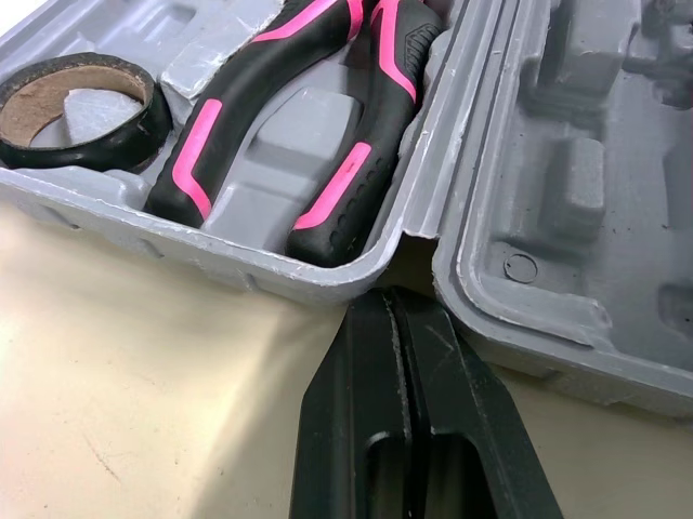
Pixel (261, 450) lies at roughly 0.09 meters from the camera.
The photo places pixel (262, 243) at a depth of 0.10 meters.
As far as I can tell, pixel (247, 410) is 0.09 meters from the camera.
